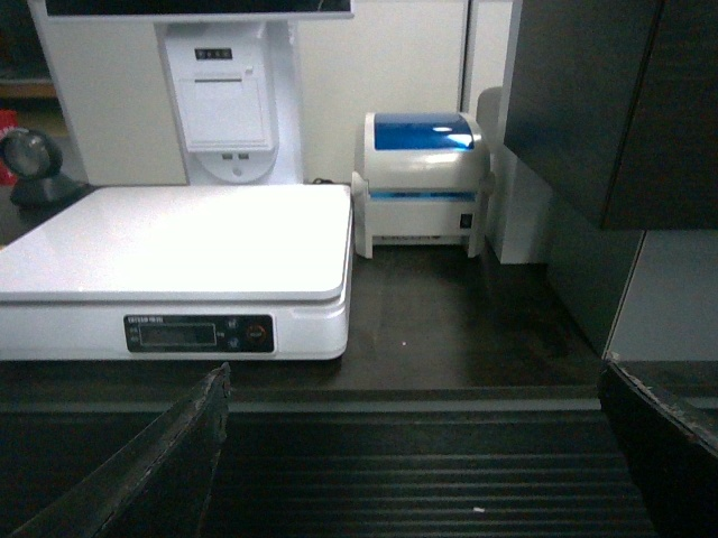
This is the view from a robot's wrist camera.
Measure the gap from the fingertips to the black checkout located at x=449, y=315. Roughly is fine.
about 42 centimetres
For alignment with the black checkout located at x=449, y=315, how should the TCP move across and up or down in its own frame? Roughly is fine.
right: 8 centimetres, down: 22 centimetres
